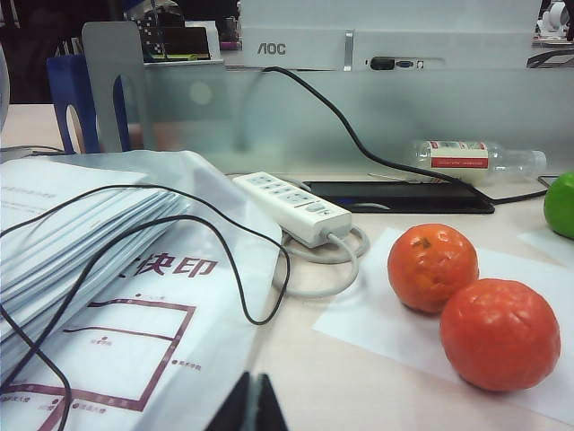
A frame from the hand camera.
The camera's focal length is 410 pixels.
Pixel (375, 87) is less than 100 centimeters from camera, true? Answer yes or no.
Yes.
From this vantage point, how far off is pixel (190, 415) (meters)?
0.265 meters.
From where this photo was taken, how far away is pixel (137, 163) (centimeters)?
49.4 centimeters.
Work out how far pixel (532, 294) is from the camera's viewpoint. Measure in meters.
0.274 meters.
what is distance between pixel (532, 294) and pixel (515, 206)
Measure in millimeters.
334 millimeters.
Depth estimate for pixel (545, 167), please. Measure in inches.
24.4 inches.
